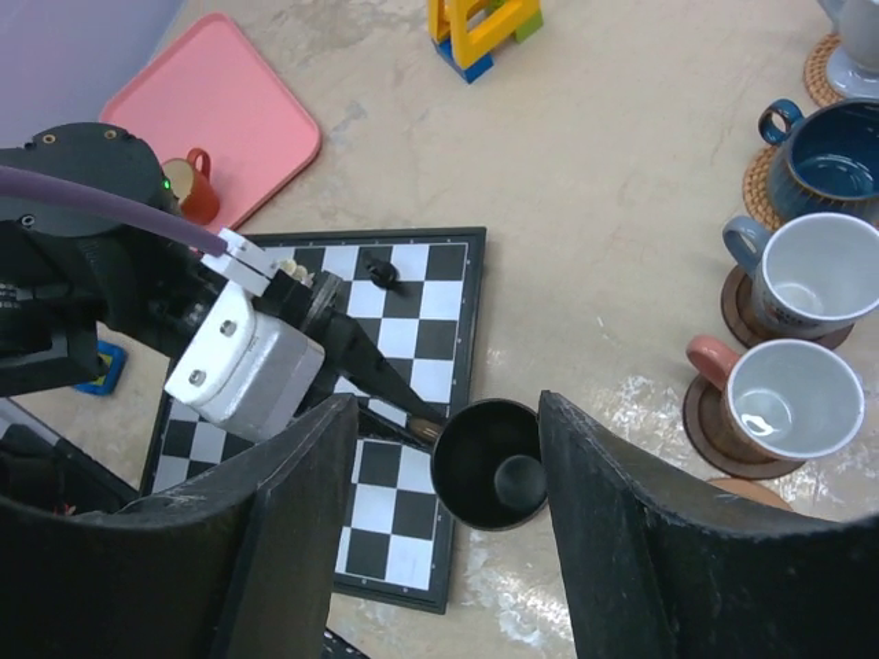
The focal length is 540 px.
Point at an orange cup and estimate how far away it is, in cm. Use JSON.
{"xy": [187, 175], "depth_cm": 55.5}
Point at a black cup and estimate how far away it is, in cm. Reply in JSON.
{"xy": [486, 470], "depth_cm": 33.5}
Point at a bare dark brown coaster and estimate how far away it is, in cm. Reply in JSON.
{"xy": [716, 442], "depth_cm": 38.9}
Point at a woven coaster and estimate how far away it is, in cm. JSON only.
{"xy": [816, 81], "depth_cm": 43.8}
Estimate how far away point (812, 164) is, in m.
0.411
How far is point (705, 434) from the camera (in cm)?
39.3
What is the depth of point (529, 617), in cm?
40.2
